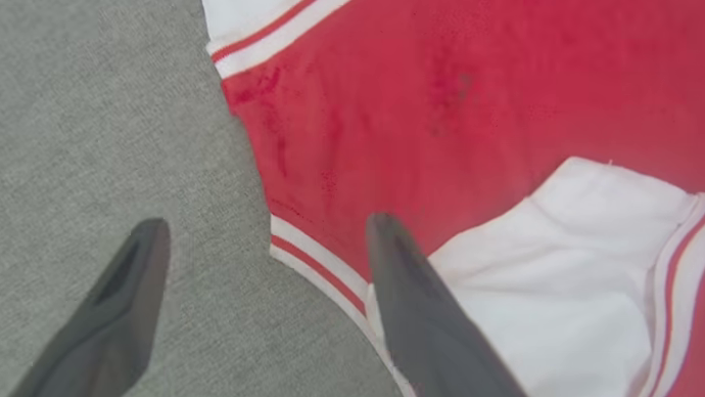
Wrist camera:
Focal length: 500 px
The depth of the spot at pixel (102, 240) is 8 inches.
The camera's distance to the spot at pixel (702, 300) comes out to 9 inches.
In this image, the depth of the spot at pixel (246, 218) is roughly 8 inches.
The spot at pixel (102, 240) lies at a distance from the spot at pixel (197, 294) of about 2 inches.
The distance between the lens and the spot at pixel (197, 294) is 8 inches.
